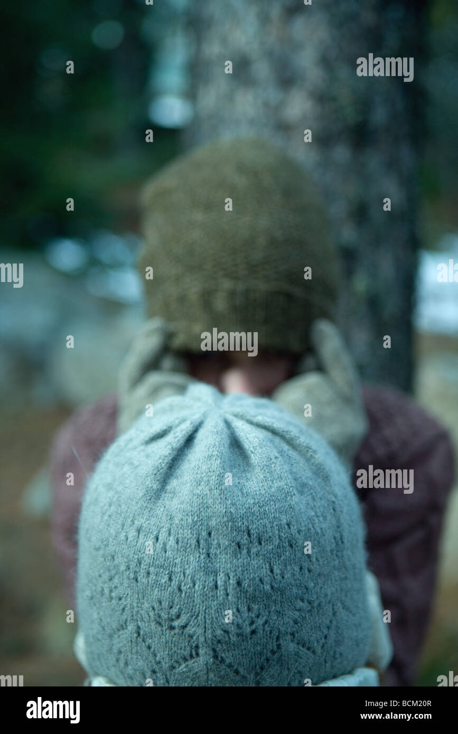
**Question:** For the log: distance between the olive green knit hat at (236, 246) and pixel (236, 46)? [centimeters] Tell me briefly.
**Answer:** 40.6 centimetres or so.

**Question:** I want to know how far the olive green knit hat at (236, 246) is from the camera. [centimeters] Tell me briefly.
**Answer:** It's 106.1 centimetres away.

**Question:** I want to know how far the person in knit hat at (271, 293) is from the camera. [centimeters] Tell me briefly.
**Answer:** I'd say 106.6 centimetres.

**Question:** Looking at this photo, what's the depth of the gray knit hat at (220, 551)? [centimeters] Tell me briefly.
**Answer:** 77.1 centimetres or so.

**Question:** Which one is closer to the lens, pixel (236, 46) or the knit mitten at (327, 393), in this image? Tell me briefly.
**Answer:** The knit mitten at (327, 393), I think.

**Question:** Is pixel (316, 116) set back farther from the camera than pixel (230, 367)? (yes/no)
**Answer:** yes

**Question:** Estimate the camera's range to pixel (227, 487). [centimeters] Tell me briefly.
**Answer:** 77.8 centimetres.

